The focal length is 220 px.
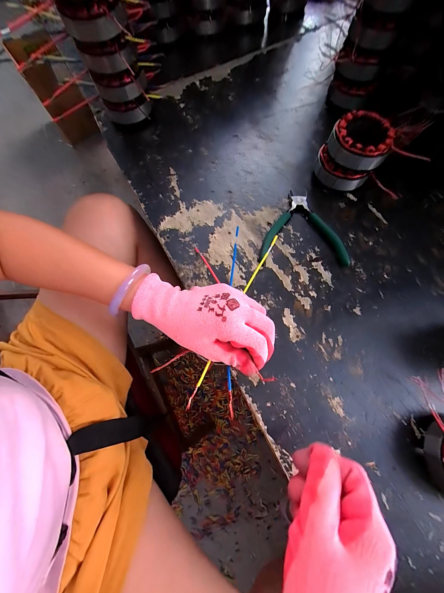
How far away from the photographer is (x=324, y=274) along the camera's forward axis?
33.3 centimetres

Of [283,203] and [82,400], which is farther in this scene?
[283,203]

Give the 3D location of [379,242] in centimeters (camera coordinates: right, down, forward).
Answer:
(24.2, -8.4, 34.6)

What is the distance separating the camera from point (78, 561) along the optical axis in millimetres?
261

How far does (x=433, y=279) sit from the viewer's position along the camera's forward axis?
326 millimetres

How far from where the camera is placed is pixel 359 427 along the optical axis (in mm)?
267

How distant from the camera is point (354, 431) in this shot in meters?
0.27

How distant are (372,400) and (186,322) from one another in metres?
0.25

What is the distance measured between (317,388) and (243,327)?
0.480 ft

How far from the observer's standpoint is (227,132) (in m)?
0.43

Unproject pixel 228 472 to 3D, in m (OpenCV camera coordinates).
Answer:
(0.021, 0.566, 0.722)

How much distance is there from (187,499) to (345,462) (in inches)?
29.79

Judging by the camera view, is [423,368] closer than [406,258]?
Yes

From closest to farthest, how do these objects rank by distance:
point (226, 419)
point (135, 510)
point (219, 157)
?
point (135, 510) → point (219, 157) → point (226, 419)

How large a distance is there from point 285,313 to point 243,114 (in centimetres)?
41.0

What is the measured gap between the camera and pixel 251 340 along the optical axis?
21.6cm

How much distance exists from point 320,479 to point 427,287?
0.31 metres

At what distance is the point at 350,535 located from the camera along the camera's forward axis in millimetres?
150

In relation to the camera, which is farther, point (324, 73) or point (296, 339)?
point (324, 73)

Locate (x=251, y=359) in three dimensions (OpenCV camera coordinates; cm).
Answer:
(3.1, 6.7, 23.8)

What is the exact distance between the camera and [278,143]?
421mm

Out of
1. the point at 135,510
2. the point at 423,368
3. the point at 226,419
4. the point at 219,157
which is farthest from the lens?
the point at 226,419

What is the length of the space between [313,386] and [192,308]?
18.7 centimetres
